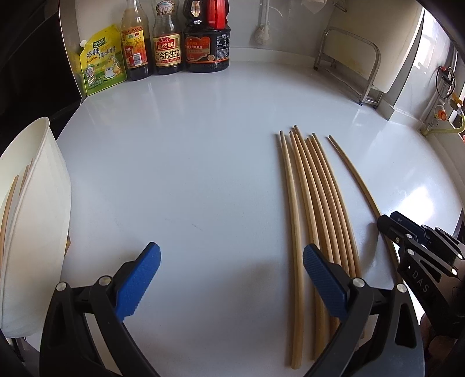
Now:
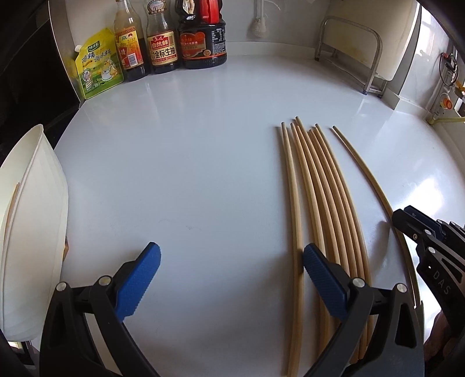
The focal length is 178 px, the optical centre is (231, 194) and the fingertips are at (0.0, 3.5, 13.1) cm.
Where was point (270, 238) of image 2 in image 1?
[269, 238]
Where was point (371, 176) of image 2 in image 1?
[362, 183]
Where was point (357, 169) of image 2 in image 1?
[350, 176]
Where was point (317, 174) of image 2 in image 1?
[313, 180]
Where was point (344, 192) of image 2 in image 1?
[337, 197]
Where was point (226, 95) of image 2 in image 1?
[228, 101]
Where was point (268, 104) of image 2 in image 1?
[268, 112]
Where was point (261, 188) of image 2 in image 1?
[262, 192]
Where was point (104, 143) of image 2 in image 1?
[106, 141]
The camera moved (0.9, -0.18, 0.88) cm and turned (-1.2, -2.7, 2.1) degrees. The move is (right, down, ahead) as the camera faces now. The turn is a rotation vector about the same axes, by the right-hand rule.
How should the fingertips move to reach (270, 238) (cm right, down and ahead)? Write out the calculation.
Match in image 1: (269, 238)
Lens distortion: small
With the camera's turn undone = (269, 238) rotated by (1.2, 2.7, -2.1) degrees = (279, 233)
Shift in x = 279 − 270 = 9 px, too small to triangulate
Depth by eye ≈ 12.6 cm
Right of the camera = (x − centre x) × depth ÷ focal length = (270 − 231) × 12.6 ÷ 178 = 2.8 cm
Down from the camera = (y − centre y) × depth ÷ focal length = (238 − 194) × 12.6 ÷ 178 = 3.1 cm
Offset = (right, down, depth) − fingertips = (2.8, 3.1, 12.6) − (0.0, 3.5, 13.1) = (2.8, -0.4, -0.5) cm
Between the fingers? maybe
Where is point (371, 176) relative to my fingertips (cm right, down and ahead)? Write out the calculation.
Match in image 1: (362, 183)
Lens distortion: too large to triangulate
Depth by eye ≈ 15.0 cm
Right of the camera ≈ 15.2 cm
Down from the camera ≈ -2.0 cm
Offset = (right, down, depth) − fingertips = (15.2, -2.0, 15.0) − (0.0, 3.5, 13.1) = (15.2, -5.5, 1.9) cm
Between the fingers? no
